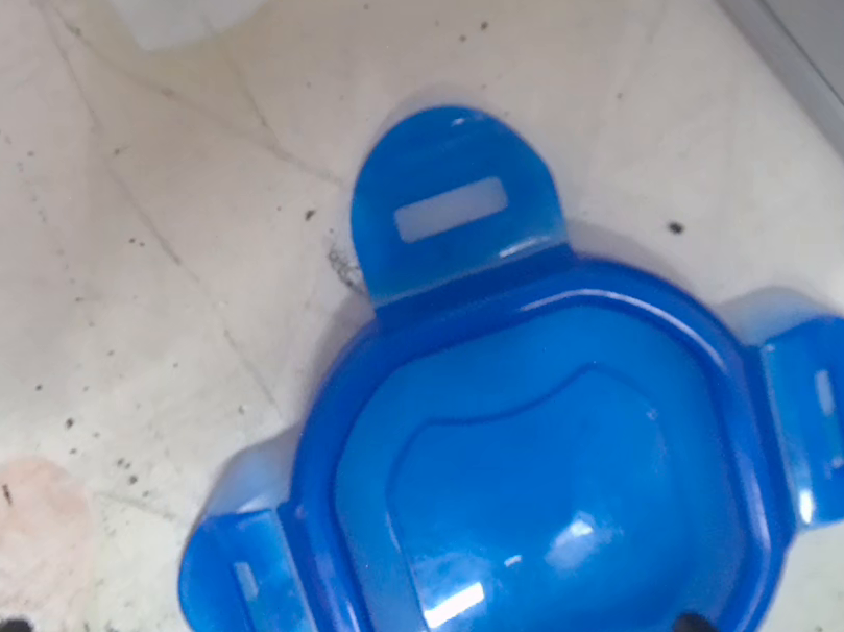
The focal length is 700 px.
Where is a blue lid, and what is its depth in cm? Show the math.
Location: (564, 472)
Edges: (327, 377), (775, 585)
Size in pixels = √((775 - 327)² + (585 - 377)²) = 494 px
Real size ≈ 8.6 cm
Distance = focal length × real size / size in pixels = 700 × 8.6 / 494 = 12.2 cm
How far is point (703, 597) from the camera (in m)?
0.125
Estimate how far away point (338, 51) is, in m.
0.117
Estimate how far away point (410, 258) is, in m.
0.119
